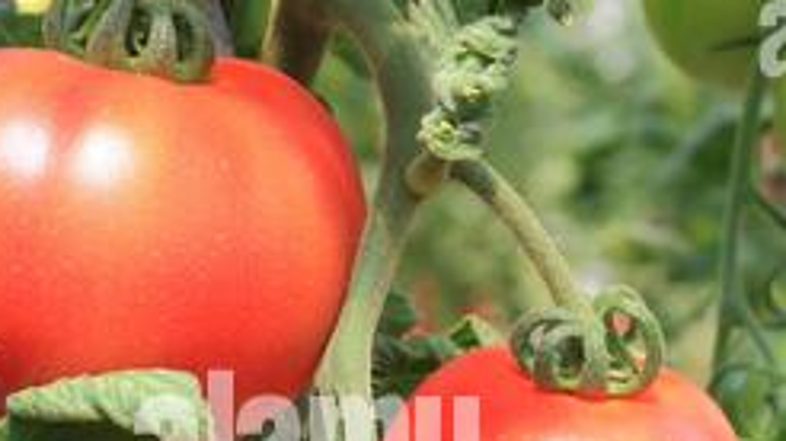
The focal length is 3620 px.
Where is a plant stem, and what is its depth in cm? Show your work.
Location: (736, 215)
Endpoints: (714, 381), (755, 68)
Apparent size = √((755 − 714)² + (381 − 68)²) = 316 px
True size ≈ 7.2 cm
Distance = focal length × true size / apparent size = 3620 × 7.2 / 316 = 82.5 cm
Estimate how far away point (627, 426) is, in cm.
63.9
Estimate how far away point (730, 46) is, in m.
0.835
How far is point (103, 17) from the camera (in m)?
0.612
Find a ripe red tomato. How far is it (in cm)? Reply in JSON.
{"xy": [107, 222], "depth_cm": 59.0}
